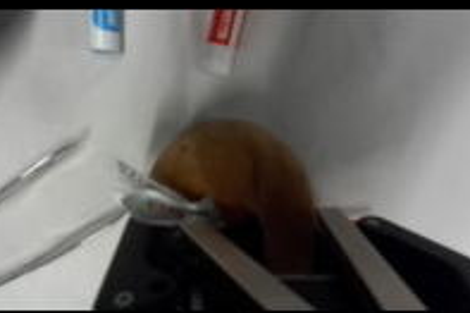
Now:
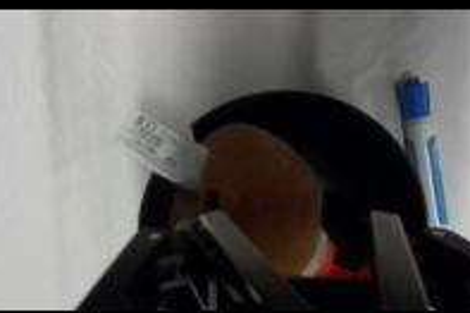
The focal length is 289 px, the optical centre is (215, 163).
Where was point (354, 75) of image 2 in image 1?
out of view
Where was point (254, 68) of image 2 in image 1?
out of view
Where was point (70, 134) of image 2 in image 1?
out of view
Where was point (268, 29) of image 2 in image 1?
out of view
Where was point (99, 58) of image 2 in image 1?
out of view
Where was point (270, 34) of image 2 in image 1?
out of view
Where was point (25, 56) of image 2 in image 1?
out of view
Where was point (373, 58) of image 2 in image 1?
out of view
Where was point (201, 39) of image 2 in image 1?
out of view
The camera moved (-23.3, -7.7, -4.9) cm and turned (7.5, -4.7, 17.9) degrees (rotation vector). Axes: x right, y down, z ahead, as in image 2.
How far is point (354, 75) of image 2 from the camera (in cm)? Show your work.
Same point in image 1: out of view, so can't triangulate
Estimated depth ≈ 22.0 cm
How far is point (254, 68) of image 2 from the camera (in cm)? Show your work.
Same point in image 1: out of view, so can't triangulate
Estimated depth ≈ 22.1 cm
